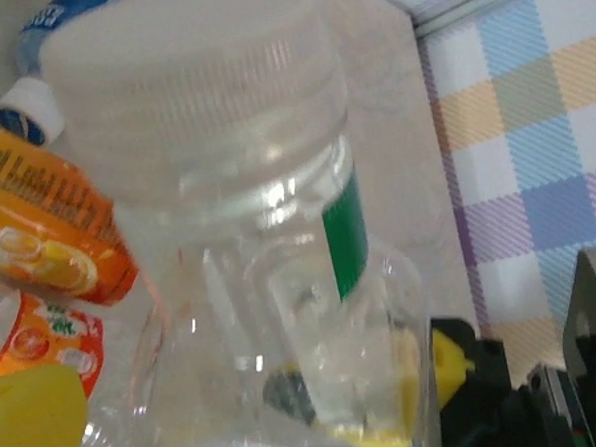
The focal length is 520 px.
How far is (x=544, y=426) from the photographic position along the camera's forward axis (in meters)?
0.149

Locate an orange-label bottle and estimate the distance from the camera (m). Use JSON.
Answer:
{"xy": [16, 220], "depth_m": 0.232}

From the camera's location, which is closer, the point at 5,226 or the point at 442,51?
the point at 5,226

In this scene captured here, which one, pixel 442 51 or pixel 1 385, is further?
pixel 442 51

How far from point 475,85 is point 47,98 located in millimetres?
647

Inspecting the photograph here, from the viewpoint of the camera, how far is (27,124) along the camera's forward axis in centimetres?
26.2

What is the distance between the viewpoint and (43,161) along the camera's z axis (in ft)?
0.804

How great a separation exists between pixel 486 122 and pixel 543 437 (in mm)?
669

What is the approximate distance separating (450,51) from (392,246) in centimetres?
39.2

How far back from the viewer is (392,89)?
2.143 feet

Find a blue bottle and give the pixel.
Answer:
[56, 19]

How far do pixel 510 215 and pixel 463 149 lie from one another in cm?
12.3

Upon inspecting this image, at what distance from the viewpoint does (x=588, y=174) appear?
0.655m

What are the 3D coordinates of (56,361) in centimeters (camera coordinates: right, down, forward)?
(-10.1, 5.8, 23.1)

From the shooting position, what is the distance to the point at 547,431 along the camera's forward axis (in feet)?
0.485

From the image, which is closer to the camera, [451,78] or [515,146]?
[515,146]

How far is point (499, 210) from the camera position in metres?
0.734

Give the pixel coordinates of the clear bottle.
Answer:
(230,141)

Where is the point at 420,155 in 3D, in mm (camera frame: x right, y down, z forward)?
(160, -89, 670)

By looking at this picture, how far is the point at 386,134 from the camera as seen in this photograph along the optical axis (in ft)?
2.010
